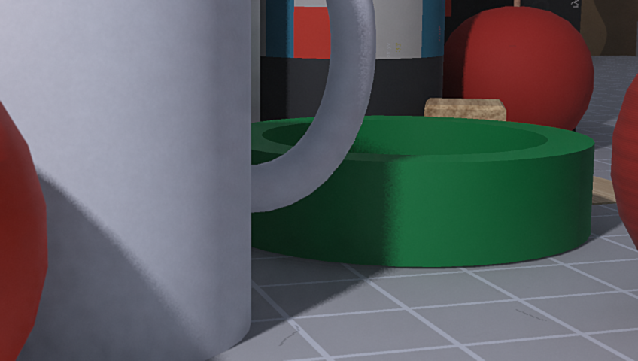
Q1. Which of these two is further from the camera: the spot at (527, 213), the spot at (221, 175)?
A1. the spot at (527, 213)

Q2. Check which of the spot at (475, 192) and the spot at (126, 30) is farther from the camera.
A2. the spot at (475, 192)

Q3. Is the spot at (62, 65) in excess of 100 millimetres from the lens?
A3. yes

